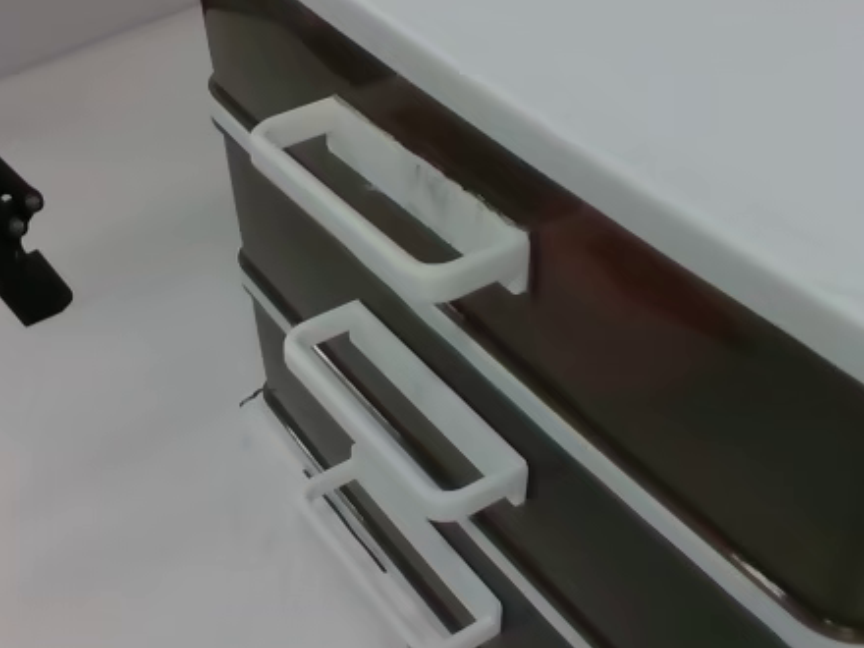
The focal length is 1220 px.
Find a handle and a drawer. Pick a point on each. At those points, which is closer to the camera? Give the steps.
Handle: at (493, 246), depth: about 33.5 cm
Drawer: at (811, 480), depth: about 27.3 cm
Compare the depths: 27.3 < 33.5
Closer to the camera: drawer
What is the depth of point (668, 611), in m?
0.351
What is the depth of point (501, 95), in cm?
31.2
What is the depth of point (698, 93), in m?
0.304
